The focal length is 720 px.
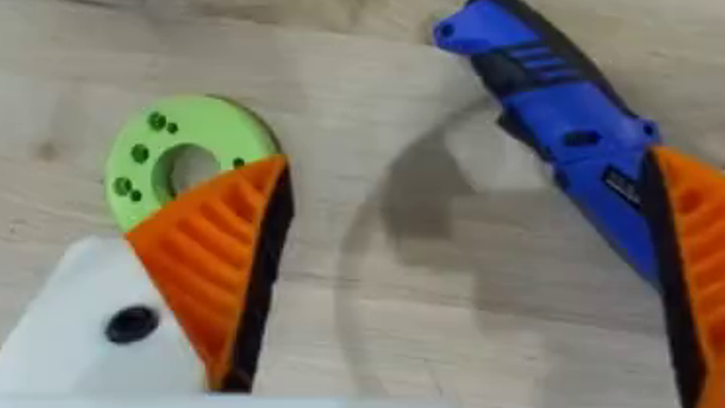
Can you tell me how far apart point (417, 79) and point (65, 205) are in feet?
0.679

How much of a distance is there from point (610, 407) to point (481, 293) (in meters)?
0.091

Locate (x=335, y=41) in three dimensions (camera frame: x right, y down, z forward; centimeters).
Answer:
(-1.5, -8.9, 38.8)

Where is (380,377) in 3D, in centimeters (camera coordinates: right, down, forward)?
(1.1, 9.3, 39.8)

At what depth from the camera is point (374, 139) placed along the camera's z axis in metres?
0.388

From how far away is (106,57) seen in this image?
0.409 m

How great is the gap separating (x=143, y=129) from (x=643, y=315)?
0.281 metres

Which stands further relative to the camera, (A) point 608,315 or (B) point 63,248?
(B) point 63,248

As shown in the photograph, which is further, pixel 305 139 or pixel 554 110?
pixel 305 139

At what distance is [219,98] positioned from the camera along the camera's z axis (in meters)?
0.386

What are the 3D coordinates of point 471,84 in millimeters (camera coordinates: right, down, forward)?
(59, -64, 377)

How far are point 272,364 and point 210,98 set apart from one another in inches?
5.80

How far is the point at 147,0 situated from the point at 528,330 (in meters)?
0.276

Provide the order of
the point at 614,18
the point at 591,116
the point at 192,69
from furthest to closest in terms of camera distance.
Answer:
the point at 192,69 → the point at 614,18 → the point at 591,116

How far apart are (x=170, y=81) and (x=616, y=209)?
0.812 ft

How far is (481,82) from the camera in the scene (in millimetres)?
376

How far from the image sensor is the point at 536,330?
0.382 m

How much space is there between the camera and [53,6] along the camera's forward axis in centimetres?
41.2

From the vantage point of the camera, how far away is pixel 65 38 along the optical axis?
41.2cm

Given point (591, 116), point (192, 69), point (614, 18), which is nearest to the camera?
point (591, 116)

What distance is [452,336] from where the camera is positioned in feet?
1.277

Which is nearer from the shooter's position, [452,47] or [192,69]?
[452,47]

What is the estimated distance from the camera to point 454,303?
38.8cm
